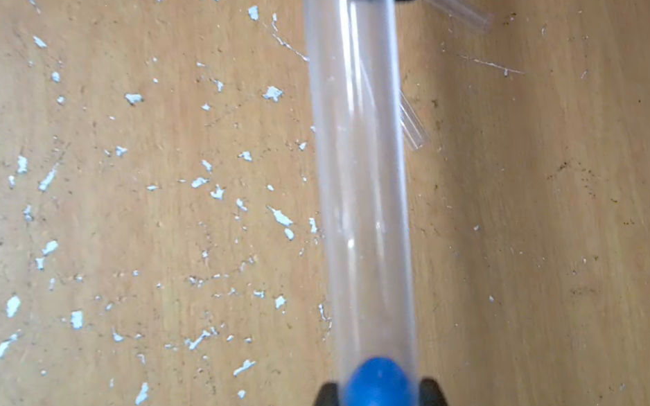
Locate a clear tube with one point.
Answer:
(360, 177)

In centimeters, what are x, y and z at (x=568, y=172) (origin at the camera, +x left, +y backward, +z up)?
(-19.7, -35.7, 2.3)

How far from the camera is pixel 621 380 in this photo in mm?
360

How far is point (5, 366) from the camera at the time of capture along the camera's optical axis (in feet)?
0.842

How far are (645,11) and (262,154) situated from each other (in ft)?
1.236

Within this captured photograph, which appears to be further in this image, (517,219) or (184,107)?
(517,219)

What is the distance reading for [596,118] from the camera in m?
0.367

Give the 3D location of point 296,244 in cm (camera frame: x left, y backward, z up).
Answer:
(1.5, -29.6, -2.2)

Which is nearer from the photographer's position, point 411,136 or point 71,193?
point 71,193

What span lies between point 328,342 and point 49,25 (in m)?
0.234

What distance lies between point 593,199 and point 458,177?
0.127m

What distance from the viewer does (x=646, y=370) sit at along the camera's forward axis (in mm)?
368

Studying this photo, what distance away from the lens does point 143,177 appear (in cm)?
27.5

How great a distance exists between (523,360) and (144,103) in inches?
11.79

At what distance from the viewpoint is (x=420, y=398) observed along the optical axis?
0.294ft

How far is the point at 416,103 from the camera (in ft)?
1.057

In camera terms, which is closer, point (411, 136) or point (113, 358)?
point (113, 358)

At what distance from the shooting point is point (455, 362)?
322 millimetres
